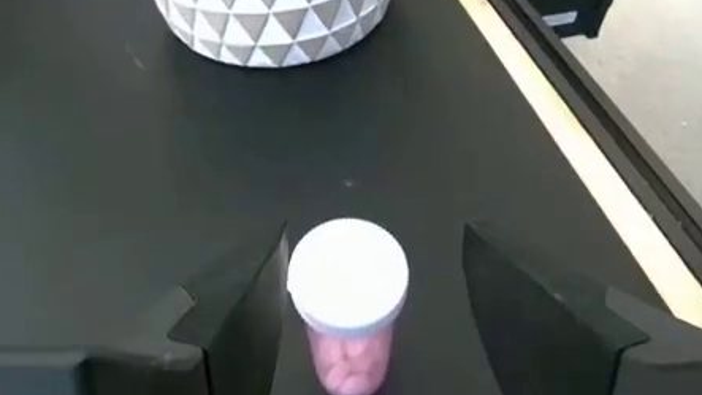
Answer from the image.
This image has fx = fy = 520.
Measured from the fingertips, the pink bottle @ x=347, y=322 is 0.018 meters away.
